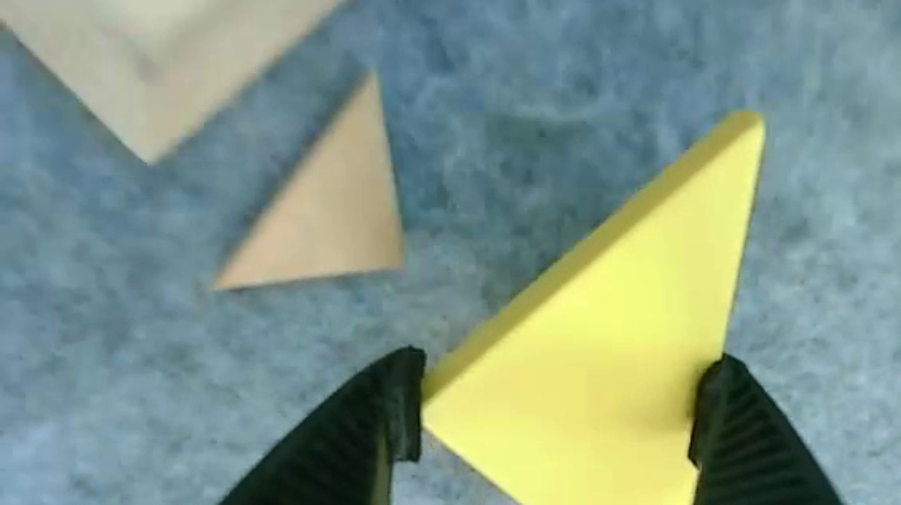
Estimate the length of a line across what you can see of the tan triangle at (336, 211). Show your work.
Real size ~ 2.4 cm
Edge pixels: (291, 178), (403, 260)
Size in the image = sqrt((403 - 291)**2 + (260 - 178)**2) = 139 px
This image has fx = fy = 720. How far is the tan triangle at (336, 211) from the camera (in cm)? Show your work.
Depth = focal length * real size / size in the image = 720 * 2.4 / 139 = 12.4 cm
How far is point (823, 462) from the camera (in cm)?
16.2
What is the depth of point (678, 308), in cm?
11.4
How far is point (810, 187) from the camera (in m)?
0.135
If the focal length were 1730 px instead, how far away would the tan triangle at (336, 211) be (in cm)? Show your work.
Depth = focal length * real size / size in the image = 1730 * 2.4 / 139 = 29.9 cm
